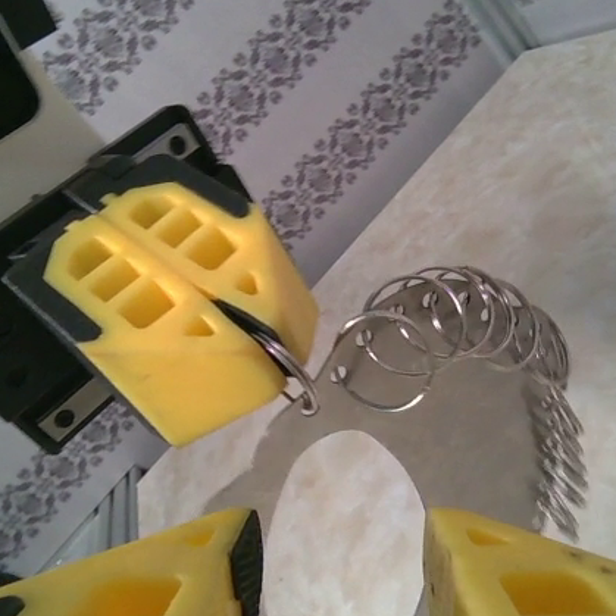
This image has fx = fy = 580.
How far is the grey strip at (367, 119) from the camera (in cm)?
71.9
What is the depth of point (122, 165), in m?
0.152
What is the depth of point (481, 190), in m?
0.553
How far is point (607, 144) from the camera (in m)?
0.453
